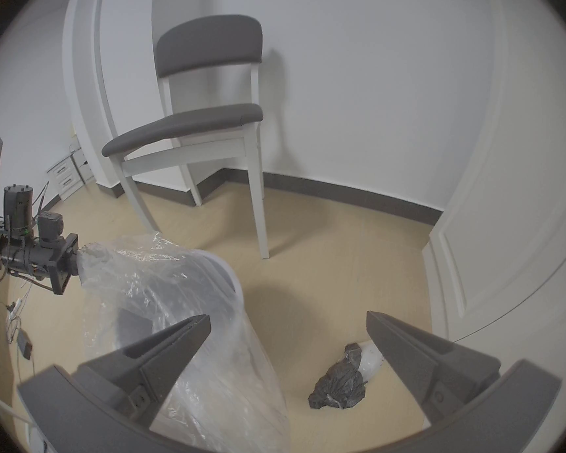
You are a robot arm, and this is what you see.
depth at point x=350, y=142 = 62.5 centimeters.
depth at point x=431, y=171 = 54.3 centimeters.
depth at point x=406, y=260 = 54.2 centimeters.
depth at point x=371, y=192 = 71.8 centimeters.
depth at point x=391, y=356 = 6.0 centimeters.
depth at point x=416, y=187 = 61.3 centimeters.
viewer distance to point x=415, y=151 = 53.2 centimeters.
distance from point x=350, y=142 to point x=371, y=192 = 24.5 centimeters.
